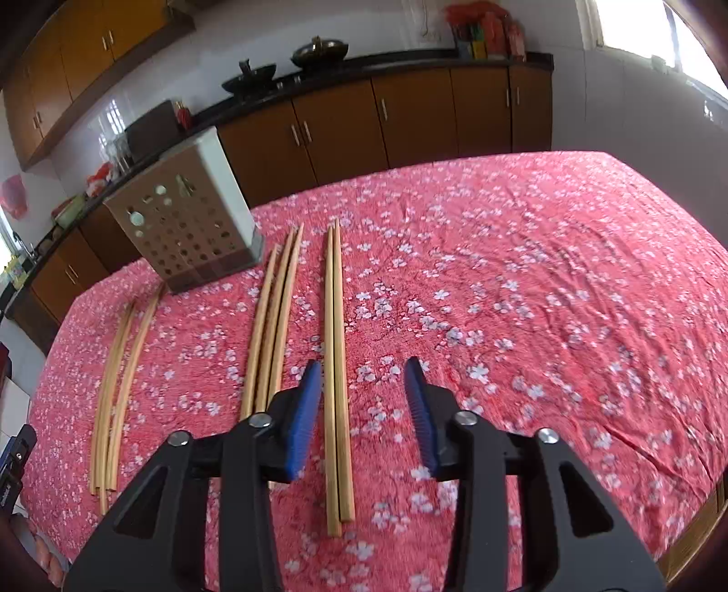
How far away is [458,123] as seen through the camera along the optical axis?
4.031 ft

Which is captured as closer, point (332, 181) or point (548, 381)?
point (548, 381)

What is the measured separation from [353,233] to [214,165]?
0.152 m

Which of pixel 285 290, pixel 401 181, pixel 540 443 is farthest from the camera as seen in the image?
pixel 401 181

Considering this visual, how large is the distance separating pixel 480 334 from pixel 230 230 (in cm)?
23.3

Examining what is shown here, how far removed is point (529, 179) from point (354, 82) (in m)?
1.115

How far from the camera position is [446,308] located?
0.626ft

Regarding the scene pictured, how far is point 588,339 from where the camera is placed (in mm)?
145

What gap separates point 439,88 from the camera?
3.546ft

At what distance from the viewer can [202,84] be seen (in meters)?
1.169

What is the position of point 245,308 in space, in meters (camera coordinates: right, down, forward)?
(-0.105, 0.011, 0.236)

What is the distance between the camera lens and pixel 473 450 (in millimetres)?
62

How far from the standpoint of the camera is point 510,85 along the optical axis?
106.7 cm

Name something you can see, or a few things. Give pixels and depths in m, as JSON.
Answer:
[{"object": "holder", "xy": [191, 223], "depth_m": 0.227}]

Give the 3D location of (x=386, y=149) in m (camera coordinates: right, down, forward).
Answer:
(0.114, -0.741, 1.284)

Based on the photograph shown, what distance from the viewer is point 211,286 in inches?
10.73

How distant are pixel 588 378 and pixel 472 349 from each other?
0.083 meters

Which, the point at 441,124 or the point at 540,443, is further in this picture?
the point at 441,124
